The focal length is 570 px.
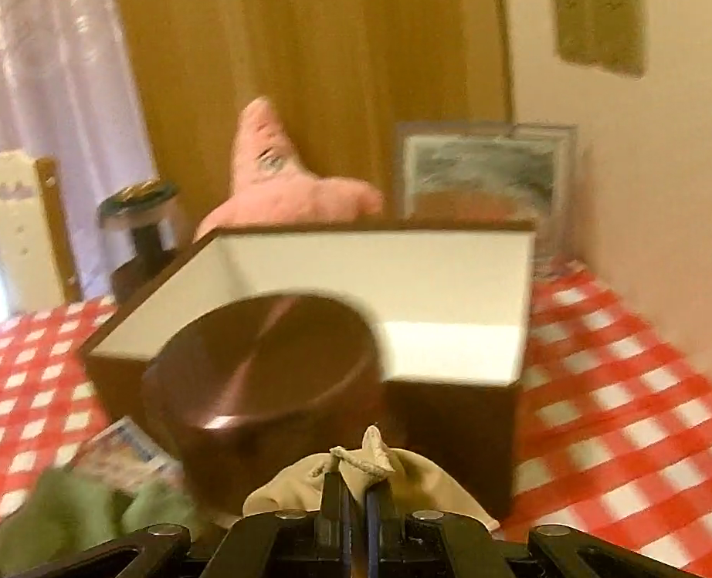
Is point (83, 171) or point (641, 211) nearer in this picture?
point (641, 211)

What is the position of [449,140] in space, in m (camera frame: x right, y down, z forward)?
(0.110, -0.177, 0.664)

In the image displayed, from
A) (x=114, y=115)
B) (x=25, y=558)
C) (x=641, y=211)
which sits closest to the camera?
(x=25, y=558)

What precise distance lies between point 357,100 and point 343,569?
0.723 meters

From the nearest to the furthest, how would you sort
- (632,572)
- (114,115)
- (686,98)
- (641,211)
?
(632,572) < (686,98) < (641,211) < (114,115)

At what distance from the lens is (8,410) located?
1.838 ft

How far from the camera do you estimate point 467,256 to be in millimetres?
544

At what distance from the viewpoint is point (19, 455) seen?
49.1 centimetres

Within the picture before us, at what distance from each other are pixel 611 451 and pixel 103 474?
0.385 metres

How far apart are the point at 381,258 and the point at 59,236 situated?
0.796m

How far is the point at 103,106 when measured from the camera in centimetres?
143.6

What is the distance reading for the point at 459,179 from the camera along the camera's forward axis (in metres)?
0.666

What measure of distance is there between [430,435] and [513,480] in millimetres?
64

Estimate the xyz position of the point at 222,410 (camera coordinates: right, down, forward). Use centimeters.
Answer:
(-5.1, 4.6, 21.4)

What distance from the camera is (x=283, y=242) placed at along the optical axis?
1.968 ft

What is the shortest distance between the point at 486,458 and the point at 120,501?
252 millimetres

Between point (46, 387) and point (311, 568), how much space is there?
625 millimetres

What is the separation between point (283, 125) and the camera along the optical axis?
0.739 m

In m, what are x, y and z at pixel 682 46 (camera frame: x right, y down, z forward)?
(0.279, -0.218, 0.412)

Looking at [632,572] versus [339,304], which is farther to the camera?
[339,304]

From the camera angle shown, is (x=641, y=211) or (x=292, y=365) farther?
(x=641, y=211)

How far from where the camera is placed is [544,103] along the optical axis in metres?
0.694

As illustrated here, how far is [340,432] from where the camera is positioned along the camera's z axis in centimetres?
21.8
